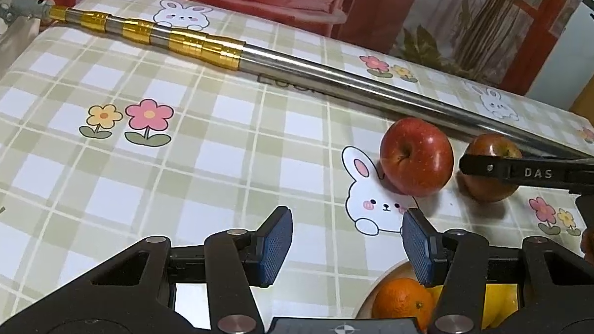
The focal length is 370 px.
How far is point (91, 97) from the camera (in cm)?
26.2
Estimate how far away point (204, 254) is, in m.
0.09
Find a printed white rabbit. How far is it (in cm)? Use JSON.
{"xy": [375, 208], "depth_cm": 29.3}
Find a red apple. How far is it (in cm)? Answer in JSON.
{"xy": [416, 154], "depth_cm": 28.7}
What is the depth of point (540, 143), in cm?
43.6
